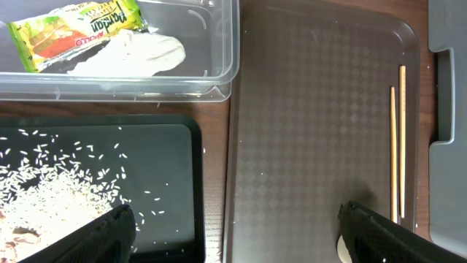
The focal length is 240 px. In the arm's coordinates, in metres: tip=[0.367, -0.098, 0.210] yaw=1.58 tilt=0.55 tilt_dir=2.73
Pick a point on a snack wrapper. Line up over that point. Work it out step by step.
Snack wrapper: pixel (57, 33)
Spot straight below the gripper: (194, 165)
Error right in the image ≈ -0.151 m
Error up in the image ≈ 0.146 m
Image right, in the arm's axes = (cos(yaw), sin(yaw)) = (cos(1.58), sin(1.58)) = (-0.009, 1.000)
Image up, in the arm's axes = (-sin(yaw), cos(yaw)) = (-1.000, -0.009)
Move = error right × image right + error up × image up = -0.151 × (-0.009, 1.000) + 0.146 × (-1.000, -0.009) = (-0.145, -0.152) m
Goal = tip + move = (0.367, -0.098) + (-0.145, -0.152) = (0.222, -0.250) m
Distance to move = √((-0.145)² + (-0.152)²) = 0.210 m
Lined up before the move (within 0.02 m)? 0.210 ≥ 0.02, so no
